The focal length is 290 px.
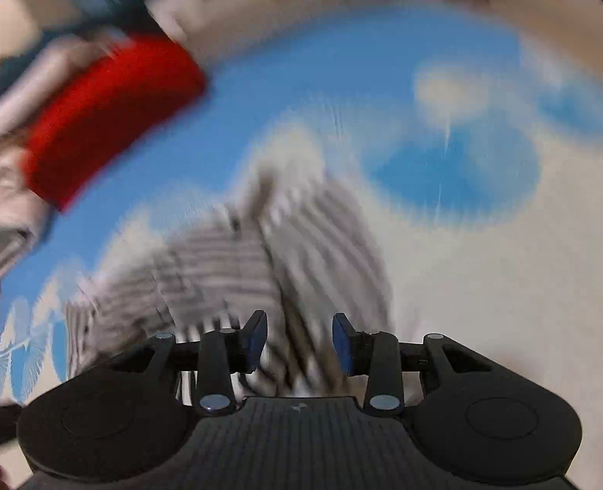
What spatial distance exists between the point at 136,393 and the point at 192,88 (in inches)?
28.85

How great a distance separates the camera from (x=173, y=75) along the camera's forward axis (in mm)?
553

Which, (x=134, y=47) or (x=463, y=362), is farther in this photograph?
(x=134, y=47)

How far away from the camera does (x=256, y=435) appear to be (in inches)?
1.83

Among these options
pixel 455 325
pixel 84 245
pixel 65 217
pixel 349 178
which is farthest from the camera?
pixel 65 217

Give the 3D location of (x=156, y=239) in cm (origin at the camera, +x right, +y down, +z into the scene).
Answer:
(-22.2, -0.9, 40.4)

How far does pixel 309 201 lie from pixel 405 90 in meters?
0.28

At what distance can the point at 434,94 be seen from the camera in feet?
1.23

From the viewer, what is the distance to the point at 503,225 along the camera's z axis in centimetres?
23.4

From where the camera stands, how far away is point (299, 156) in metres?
0.39

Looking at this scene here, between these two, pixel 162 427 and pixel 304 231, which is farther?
pixel 304 231

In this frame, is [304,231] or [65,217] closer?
[304,231]

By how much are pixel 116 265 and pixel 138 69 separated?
46.8cm

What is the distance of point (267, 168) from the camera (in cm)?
39.3

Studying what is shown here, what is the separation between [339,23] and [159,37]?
21.91 inches

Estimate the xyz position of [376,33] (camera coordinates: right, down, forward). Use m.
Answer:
(0.194, -0.554, 0.587)

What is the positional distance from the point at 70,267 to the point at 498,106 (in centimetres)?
85.0

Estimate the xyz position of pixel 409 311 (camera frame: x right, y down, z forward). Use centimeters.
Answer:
(8.8, 5.4, 22.0)

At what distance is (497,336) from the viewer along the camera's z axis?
0.611ft

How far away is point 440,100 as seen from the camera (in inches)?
14.32

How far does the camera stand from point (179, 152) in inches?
21.03

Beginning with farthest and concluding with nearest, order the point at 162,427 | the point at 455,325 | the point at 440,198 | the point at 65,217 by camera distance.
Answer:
the point at 65,217 > the point at 440,198 > the point at 455,325 > the point at 162,427

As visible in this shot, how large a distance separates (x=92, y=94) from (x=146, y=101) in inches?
5.70
